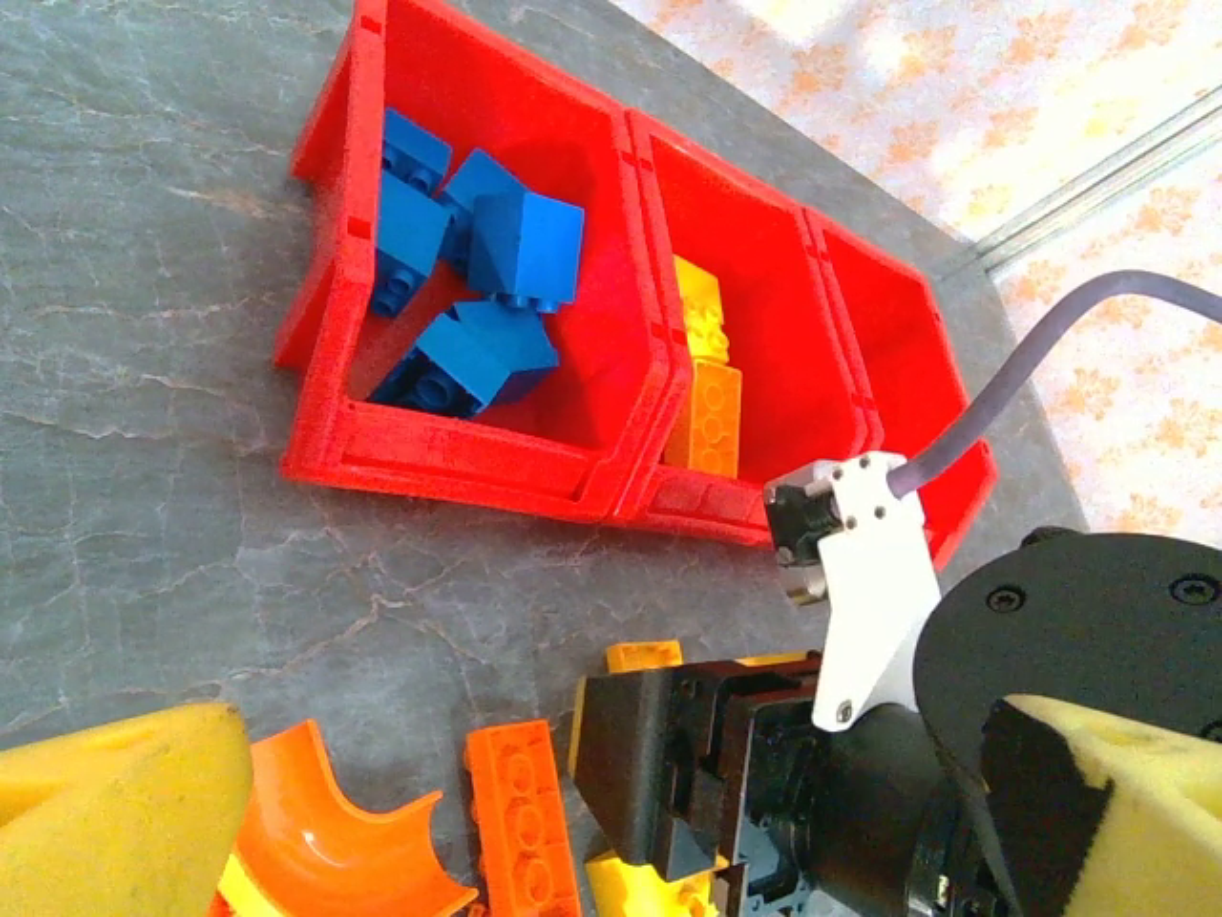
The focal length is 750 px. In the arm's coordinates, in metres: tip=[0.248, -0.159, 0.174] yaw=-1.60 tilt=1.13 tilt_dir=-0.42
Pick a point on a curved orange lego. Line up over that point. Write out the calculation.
Curved orange lego: at (319, 854)
Going straight down, the gripper lands at: (265, 825)
Gap right in the picture ≈ 0.016 m
Gap up in the picture ≈ -0.007 m
Picture right, in the arm's axes = (cos(yaw), sin(yaw)) = (cos(-1.60), sin(-1.60)) = (-0.029, -1.000)
Picture up, in the arm's axes = (-sin(yaw), cos(yaw)) = (1.000, -0.029)
Move = gap right * picture right + gap up * picture up = 0.016 * (-0.029, -1.000) + (-0.007) * (1.000, -0.029) = (-0.007, -0.016) m
Target = tip + move = (0.248, -0.159) + (-0.007, -0.016) = (0.241, -0.175) m
Length of the move = sqrt((-0.007)^2 + (-0.016)^2) = 0.017 m
Lined up already (within 0.02 m)? 0.017 < 0.02, so yes
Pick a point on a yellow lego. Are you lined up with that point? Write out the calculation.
Yellow lego: at (697, 285)
Going straight down, the gripper lands at: (265, 825)
Gap right in the picture ≈ 0.155 m
Gap up in the picture ≈ 0.259 m
Picture right, in the arm's axes = (cos(yaw), sin(yaw)) = (cos(-1.60), sin(-1.60)) = (-0.029, -1.000)
Picture up, in the arm's axes = (-sin(yaw), cos(yaw)) = (1.000, -0.029)
Move = gap right * picture right + gap up * picture up = 0.155 * (-0.029, -1.000) + 0.259 * (1.000, -0.029) = (0.255, -0.163) m
Target = tip + move = (0.248, -0.159) + (0.255, -0.163) = (0.503, -0.322) m
Length of the move = sqrt(0.255^2 + (-0.163)^2) = 0.303 m
Lined up (within 0.02 m)? 0.303 >= 0.02, so no
